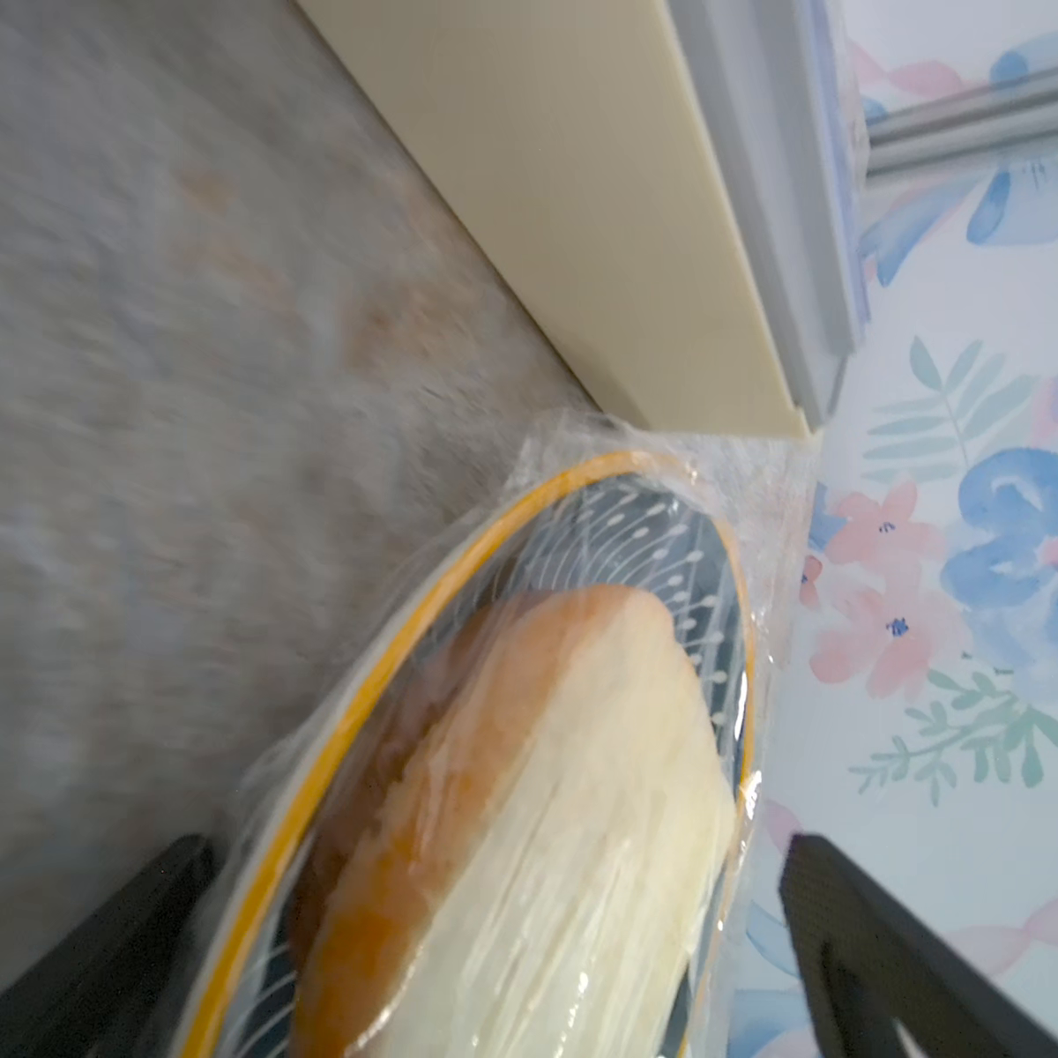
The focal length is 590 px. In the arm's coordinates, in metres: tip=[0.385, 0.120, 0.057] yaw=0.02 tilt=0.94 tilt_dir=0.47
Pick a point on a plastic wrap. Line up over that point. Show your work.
Plastic wrap: at (476, 883)
Going straight down, the gripper lands at: (518, 867)
Gap right in the image: about -0.008 m
Gap up in the image: about 0.000 m
Image right, in the arm's axes = (cos(yaw), sin(yaw)) = (cos(0.02), sin(0.02)) = (1.000, 0.020)
Image up, in the arm's axes = (-sin(yaw), cos(yaw)) = (-0.020, 1.000)
Move = gap right * image right + gap up * image up = -0.008 * (1.000, 0.020) + 0.000 * (-0.020, 1.000) = (-0.008, 0.000) m
Target = tip + move = (0.385, 0.120) + (-0.008, 0.000) = (0.377, 0.120) m
Length of the move = sqrt((-0.008)^2 + 0.000^2) = 0.008 m
Lined up to begin with (within 0.02 m)? 0.008 < 0.02, so yes
